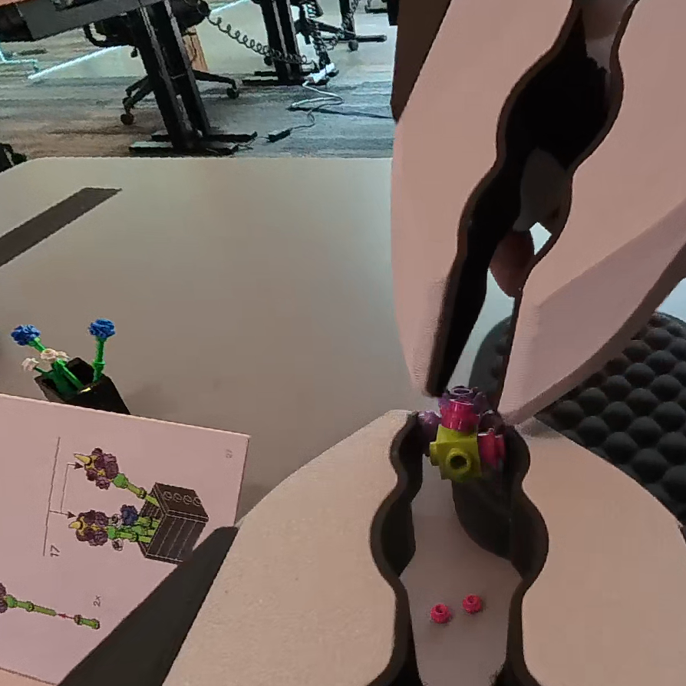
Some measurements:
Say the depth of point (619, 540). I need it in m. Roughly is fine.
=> 0.08 m
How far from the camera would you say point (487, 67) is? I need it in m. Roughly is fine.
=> 0.13 m
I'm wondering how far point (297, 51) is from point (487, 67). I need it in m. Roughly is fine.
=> 4.49 m
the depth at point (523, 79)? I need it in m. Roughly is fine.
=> 0.12 m
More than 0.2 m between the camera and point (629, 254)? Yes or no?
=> No
